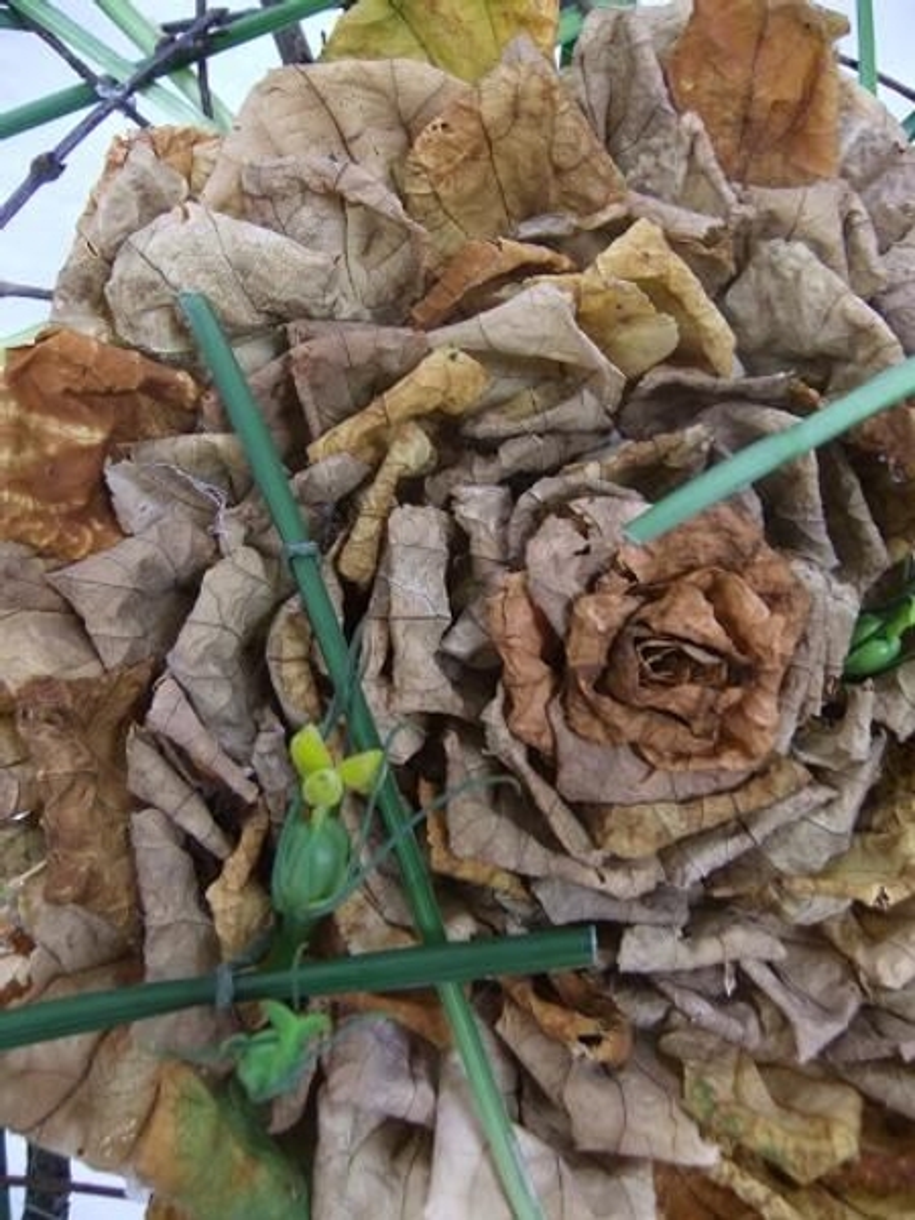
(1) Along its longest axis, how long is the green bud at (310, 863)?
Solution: 3.2 cm
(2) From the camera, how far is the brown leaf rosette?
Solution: 66.3 cm
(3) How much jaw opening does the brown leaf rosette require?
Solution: 9.0 cm
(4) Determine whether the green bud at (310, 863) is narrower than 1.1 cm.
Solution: nope
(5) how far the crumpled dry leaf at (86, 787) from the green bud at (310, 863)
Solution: 8.4 cm
